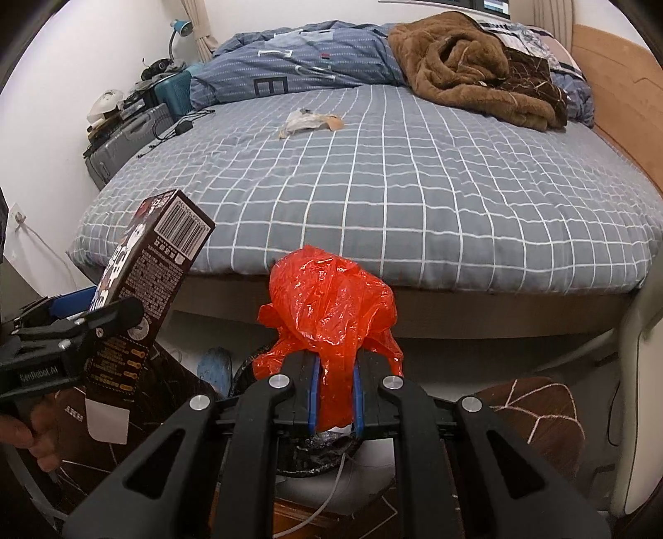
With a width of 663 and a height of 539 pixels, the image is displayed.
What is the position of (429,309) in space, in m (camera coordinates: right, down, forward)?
(0.141, 0.061, 0.376)

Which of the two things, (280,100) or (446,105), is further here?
(280,100)

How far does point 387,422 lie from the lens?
6.1 centimetres

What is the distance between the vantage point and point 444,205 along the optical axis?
300mm

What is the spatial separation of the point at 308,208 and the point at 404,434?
0.977ft

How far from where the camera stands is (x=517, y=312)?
1.149 ft

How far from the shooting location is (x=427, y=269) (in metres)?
0.29

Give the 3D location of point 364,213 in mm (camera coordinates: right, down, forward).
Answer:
(32, -69, 304)

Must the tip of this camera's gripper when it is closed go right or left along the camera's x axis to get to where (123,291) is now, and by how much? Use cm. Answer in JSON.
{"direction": "left", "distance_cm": 13.1}

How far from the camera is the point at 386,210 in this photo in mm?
302

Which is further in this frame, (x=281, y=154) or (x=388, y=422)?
(x=281, y=154)

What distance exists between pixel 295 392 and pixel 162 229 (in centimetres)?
13.2

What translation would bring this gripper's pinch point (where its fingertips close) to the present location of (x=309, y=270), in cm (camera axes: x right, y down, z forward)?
(-1.4, -3.6, -1.4)

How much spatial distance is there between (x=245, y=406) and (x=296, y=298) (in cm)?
5.3

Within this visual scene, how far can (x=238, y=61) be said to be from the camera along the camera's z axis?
76.0cm

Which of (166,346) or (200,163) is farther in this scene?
(166,346)

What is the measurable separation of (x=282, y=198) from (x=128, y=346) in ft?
0.90

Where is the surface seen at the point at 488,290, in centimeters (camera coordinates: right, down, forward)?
(19.5, 2.6, 29.1)

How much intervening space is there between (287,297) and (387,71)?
3.409ft

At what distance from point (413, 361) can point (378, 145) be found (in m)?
0.56

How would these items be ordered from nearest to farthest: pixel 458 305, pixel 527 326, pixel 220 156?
pixel 458 305 < pixel 527 326 < pixel 220 156

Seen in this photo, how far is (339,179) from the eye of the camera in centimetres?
34.9

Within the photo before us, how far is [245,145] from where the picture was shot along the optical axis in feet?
1.63

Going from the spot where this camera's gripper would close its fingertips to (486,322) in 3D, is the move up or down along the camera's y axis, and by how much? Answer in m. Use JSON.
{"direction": "down", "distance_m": 0.056}

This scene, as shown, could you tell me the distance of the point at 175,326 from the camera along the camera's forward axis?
83.6 cm

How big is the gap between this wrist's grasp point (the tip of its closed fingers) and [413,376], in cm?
61.5

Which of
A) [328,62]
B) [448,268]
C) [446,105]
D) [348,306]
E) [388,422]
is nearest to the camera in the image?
[388,422]
